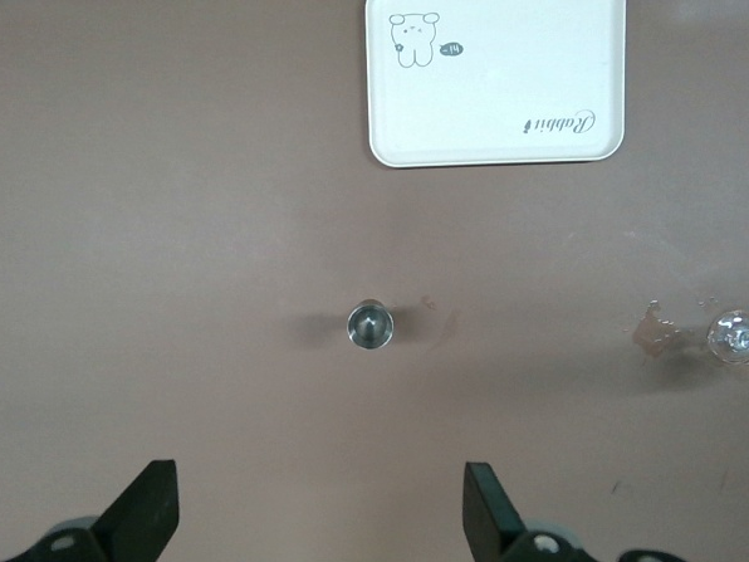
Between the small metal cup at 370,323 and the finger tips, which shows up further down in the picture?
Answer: The finger tips.
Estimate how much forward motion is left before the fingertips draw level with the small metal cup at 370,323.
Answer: About 43.0 centimetres.
